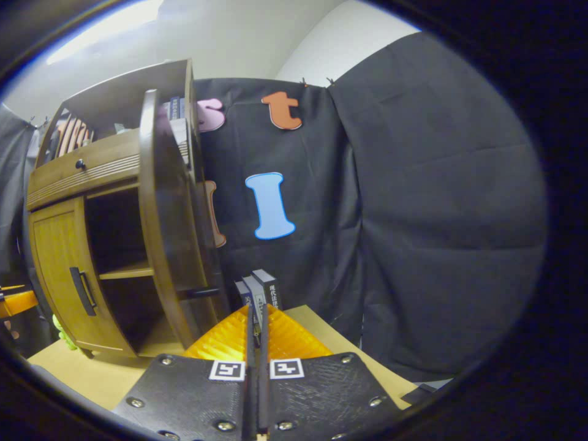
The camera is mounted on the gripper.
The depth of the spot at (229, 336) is 8.4 centimeters.
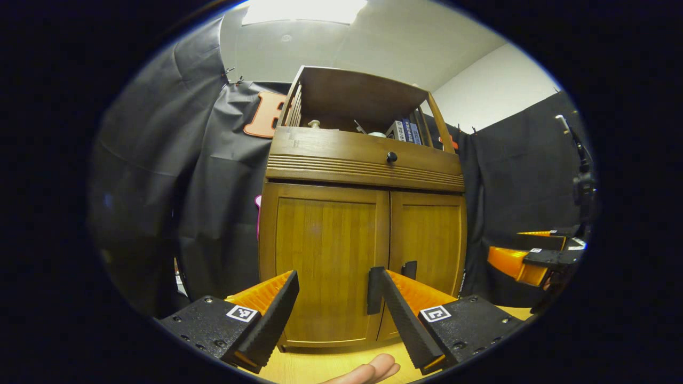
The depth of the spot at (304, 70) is 50.9 centimeters.
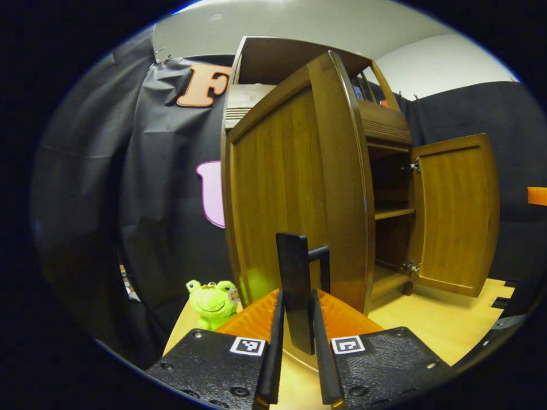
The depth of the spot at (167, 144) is 55.3 centimeters.
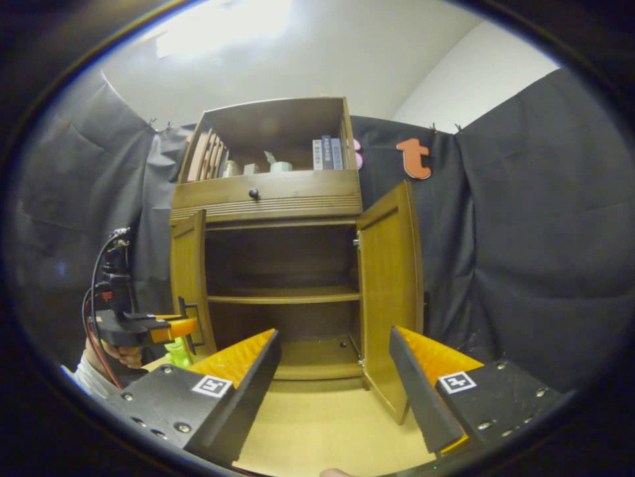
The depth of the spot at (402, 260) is 28.6 centimeters.
